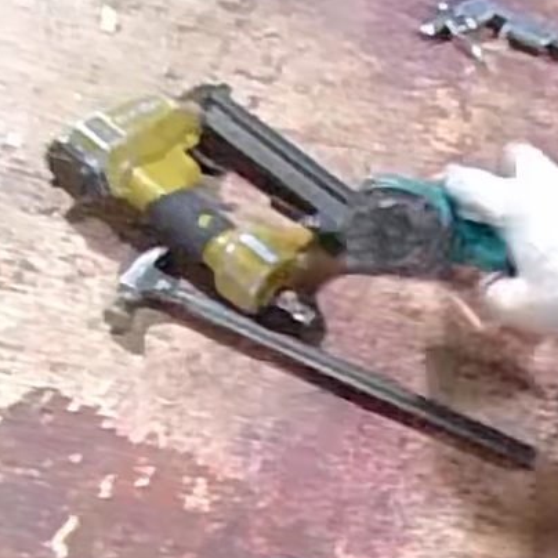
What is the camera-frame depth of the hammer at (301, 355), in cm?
70.0
